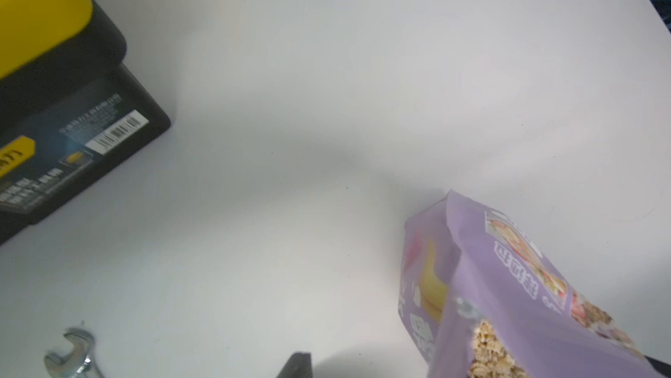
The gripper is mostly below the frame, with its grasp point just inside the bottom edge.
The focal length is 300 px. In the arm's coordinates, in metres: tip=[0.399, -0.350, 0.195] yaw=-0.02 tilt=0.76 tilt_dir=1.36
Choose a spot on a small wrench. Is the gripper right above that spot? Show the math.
Small wrench: at (75, 368)
Where the gripper would land: (335, 310)
Error right in the picture ≈ -0.194 m
Error up in the picture ≈ -0.035 m
Picture right, in the arm's axes = (cos(yaw), sin(yaw)) = (cos(-0.02), sin(-0.02)) = (1.000, -0.020)
Picture up, in the arm's axes = (-sin(yaw), cos(yaw)) = (0.020, 1.000)
Move = error right · picture right + error up · picture up = -0.194 · (1.000, -0.020) + (-0.035) · (0.020, 1.000) = (-0.195, -0.031) m
Goal = tip + move = (0.399, -0.350) + (-0.195, -0.031) = (0.204, -0.381) m
Distance to move = √((-0.195)² + (-0.031)²) = 0.197 m
Lined up (within 0.02 m)? 0.197 ≥ 0.02, so no
